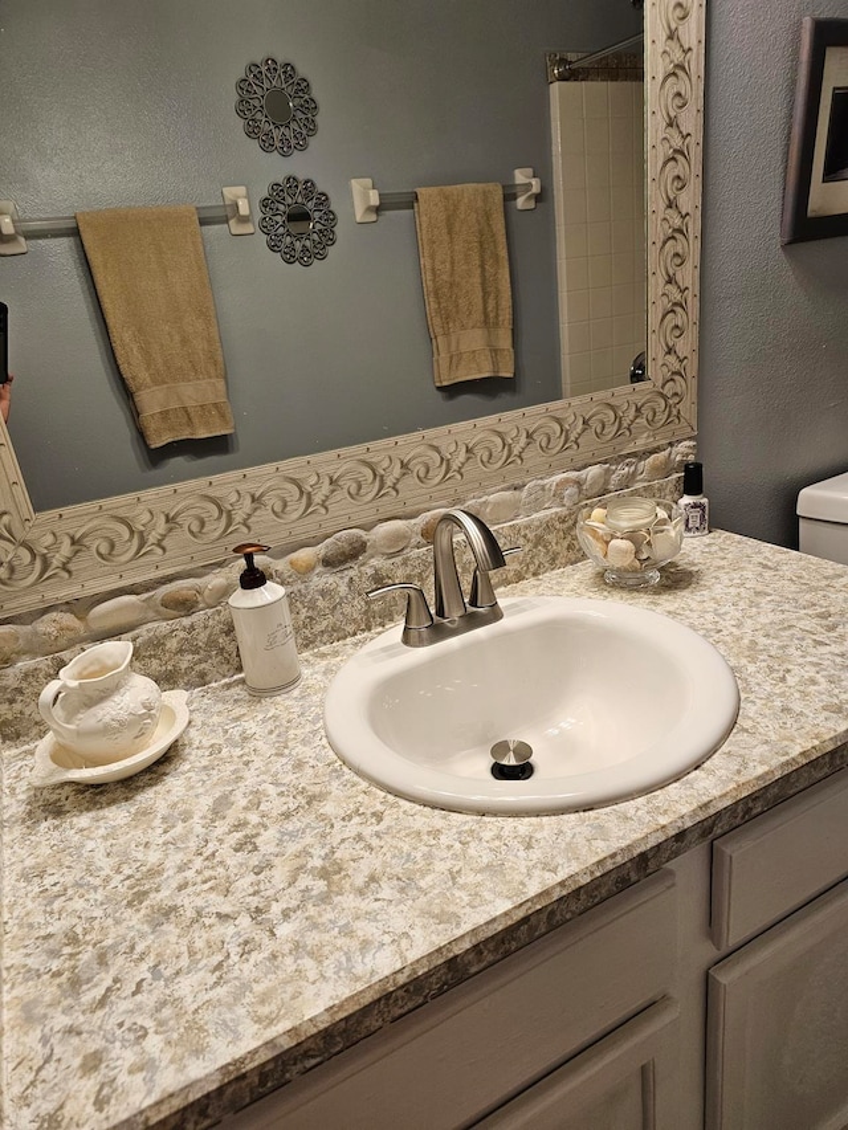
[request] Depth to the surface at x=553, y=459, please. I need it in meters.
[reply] The camera is 1.270 meters from the surface at x=553, y=459.
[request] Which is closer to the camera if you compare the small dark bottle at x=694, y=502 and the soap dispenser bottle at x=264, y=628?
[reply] Closer: the soap dispenser bottle
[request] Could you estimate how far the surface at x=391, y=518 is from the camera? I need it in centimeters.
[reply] That's 118.3 centimeters.
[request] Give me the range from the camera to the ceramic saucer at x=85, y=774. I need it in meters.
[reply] It's about 0.916 meters away.
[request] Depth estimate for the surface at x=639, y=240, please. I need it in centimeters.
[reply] 125.0 centimeters.
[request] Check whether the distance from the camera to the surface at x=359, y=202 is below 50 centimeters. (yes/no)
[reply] no
